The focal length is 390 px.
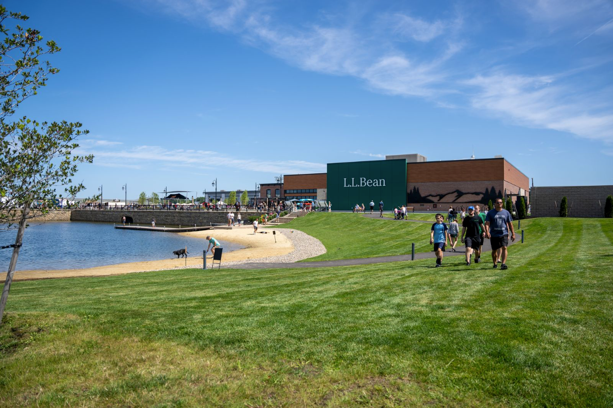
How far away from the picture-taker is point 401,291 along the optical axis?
9305 millimetres

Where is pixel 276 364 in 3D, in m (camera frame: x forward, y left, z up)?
(5.27, 0.41, -2.19)

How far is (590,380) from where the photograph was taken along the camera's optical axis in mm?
4500

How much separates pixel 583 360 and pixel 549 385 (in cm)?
93

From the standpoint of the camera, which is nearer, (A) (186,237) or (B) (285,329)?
(B) (285,329)

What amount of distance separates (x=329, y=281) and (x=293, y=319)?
4.64 meters

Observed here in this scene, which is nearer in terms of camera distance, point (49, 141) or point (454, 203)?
point (49, 141)

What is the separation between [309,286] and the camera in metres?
10.9

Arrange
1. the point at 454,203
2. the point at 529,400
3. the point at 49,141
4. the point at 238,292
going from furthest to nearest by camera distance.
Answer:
the point at 454,203, the point at 238,292, the point at 49,141, the point at 529,400

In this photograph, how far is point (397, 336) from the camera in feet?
19.9

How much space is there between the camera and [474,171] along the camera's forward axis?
5591 cm

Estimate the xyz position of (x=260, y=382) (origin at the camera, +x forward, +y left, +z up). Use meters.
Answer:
(4.77, 0.57, -2.21)

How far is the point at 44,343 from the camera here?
6.14 m

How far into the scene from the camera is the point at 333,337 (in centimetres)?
615

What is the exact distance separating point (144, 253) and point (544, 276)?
31.7 metres

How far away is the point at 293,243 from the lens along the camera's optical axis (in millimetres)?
34562

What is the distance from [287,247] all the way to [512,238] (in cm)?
2158

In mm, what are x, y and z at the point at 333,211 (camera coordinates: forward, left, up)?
(66375, -4596, -1234)

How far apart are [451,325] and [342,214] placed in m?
46.1

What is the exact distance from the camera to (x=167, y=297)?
10.1 metres

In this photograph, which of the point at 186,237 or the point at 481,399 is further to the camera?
the point at 186,237

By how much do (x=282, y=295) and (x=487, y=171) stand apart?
174 ft

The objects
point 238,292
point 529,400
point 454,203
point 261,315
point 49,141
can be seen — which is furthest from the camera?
point 454,203
